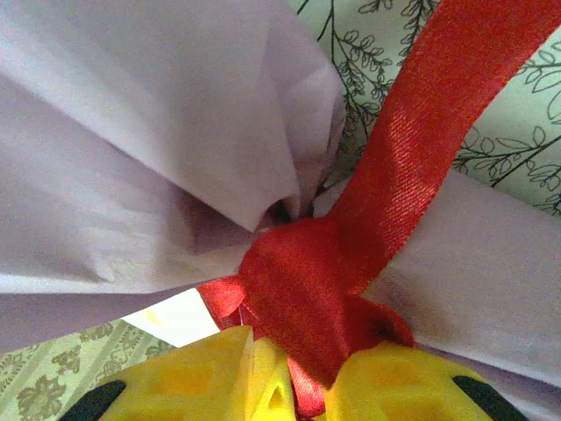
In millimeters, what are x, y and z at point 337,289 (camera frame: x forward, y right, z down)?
(76, 12, 18)

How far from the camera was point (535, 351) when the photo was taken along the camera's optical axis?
0.238 feet

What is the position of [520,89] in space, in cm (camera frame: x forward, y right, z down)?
(7.4, 5.2, -2.7)

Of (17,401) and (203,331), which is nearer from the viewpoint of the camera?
(203,331)

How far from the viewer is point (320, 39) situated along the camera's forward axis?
82 millimetres

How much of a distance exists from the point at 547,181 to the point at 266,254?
7.6 cm

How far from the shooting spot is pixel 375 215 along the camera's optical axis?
7.5 centimetres

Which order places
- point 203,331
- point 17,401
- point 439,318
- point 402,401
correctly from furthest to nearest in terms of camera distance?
1. point 17,401
2. point 203,331
3. point 439,318
4. point 402,401

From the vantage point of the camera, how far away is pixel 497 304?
0.075m

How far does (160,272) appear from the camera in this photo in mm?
71

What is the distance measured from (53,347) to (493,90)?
73.8 cm

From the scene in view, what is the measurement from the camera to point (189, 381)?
71mm

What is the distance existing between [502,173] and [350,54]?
0.172 ft

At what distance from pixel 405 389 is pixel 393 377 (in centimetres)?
1.1

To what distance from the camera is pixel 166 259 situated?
70mm

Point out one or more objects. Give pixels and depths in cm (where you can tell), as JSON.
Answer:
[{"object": "paper", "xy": [148, 132]}, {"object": "ribbon", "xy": [412, 149], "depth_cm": 6.8}]

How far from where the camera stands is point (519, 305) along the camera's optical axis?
0.244 feet

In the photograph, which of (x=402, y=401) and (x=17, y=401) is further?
(x=17, y=401)
